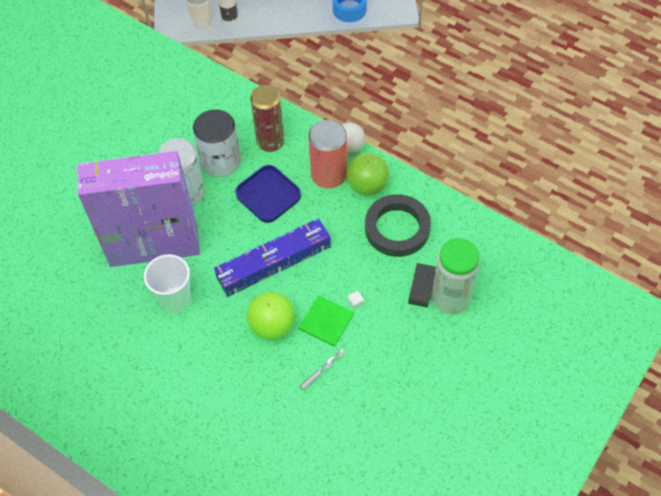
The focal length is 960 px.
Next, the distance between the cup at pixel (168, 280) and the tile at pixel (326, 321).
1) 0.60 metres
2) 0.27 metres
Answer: 2) 0.27 metres
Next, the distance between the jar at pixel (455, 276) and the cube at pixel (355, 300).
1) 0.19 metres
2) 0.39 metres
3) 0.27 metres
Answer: 1) 0.19 metres
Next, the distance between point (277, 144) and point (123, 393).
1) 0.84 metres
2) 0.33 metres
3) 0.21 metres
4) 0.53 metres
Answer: 4) 0.53 metres
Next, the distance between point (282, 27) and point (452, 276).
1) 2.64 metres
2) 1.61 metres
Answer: 2) 1.61 metres
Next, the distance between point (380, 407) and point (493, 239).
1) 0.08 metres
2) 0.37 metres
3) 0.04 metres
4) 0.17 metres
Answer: 2) 0.37 metres
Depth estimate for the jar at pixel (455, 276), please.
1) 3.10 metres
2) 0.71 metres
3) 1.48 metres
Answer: 3) 1.48 metres
